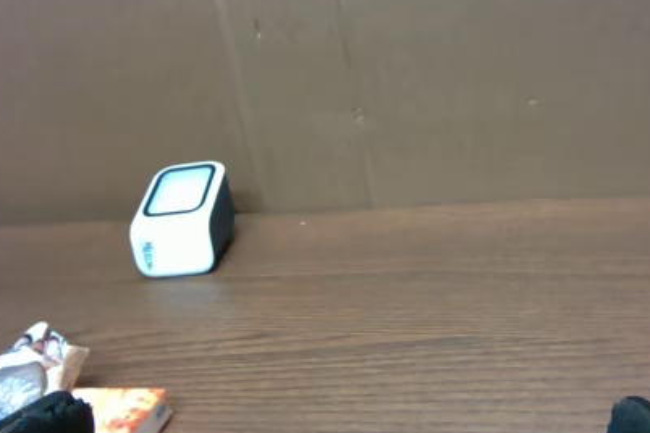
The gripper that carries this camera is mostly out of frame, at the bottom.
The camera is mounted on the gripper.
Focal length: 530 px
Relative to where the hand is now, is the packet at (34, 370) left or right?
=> left
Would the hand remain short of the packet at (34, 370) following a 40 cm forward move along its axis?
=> nope
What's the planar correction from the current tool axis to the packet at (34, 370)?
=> 24.6 cm to the left, then 18.9 cm down
